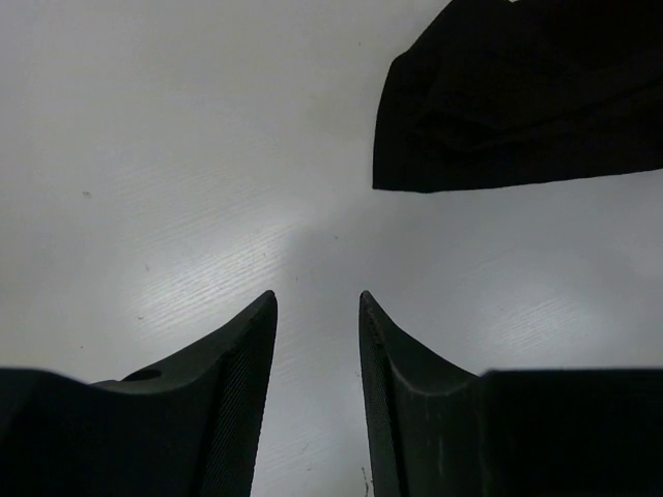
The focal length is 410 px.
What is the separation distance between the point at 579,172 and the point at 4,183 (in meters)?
0.515

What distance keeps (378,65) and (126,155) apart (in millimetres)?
237

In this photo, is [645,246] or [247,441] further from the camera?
[645,246]

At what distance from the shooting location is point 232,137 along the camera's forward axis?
0.358 metres

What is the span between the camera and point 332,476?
1.201 ft

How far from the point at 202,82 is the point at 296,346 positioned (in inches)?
9.76

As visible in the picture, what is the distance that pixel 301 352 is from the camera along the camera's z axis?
0.363 metres

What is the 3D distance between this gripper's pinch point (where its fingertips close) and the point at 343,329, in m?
0.224

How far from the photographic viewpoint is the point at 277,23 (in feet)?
1.185

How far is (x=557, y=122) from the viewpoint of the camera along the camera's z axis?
1.170ft

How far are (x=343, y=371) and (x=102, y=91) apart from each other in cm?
32.4

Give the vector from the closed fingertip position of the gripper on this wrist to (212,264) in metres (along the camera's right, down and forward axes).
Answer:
(-0.098, -0.006, 0.208)

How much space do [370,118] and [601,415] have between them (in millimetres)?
362

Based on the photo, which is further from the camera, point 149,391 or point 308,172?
point 308,172

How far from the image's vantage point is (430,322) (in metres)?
0.372

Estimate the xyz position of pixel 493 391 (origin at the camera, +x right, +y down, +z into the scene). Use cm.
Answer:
(1.4, 1.2, 3.4)

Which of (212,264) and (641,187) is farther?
(641,187)

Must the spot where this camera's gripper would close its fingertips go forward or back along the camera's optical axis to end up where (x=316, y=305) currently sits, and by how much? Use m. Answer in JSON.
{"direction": "forward", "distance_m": 0.215}

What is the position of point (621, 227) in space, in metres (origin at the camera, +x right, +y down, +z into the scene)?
(0.278, -0.024, 0.387)

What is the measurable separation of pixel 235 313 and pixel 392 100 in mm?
237

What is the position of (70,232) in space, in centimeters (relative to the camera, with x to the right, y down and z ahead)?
(-22.5, -1.7, 34.8)

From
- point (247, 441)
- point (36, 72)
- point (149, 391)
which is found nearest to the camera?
point (149, 391)

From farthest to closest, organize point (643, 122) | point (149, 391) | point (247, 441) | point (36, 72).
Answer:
point (643, 122), point (36, 72), point (247, 441), point (149, 391)

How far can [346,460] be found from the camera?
0.367 m

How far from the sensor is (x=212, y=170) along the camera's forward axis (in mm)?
357

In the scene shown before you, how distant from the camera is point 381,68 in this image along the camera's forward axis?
369 millimetres

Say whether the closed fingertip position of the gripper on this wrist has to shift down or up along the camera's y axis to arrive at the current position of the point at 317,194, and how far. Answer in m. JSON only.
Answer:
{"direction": "up", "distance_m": 0.069}
